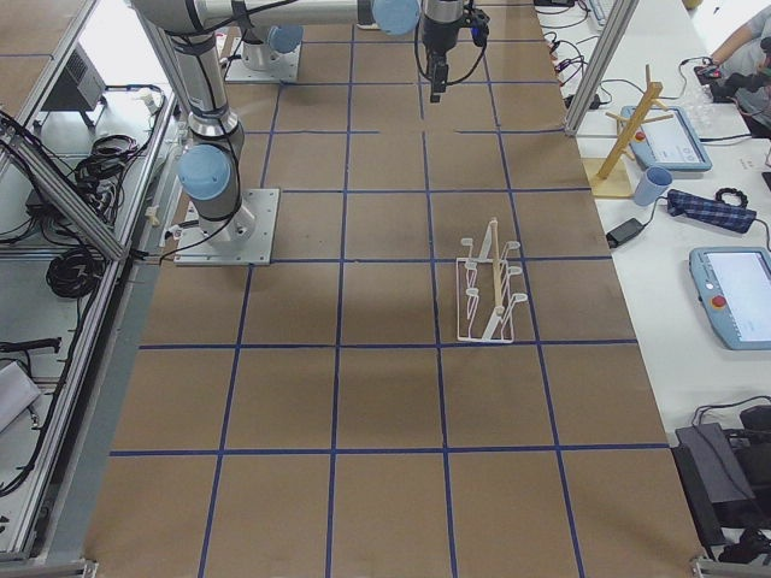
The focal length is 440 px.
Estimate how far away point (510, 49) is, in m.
1.630
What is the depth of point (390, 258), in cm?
118.0
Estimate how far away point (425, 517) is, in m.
0.883
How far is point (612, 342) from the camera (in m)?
1.059
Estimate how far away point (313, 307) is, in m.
1.115
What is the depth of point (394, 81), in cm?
155.2
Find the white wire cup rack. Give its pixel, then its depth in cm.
(486, 301), 110.9 cm
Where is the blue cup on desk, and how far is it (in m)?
(655, 180), 1.306 m
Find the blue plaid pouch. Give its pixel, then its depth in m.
(729, 210), 1.298 m
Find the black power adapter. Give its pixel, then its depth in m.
(631, 226), 1.298 m
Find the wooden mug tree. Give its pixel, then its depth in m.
(608, 176), 1.400 m
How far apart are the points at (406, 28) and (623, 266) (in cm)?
91.1
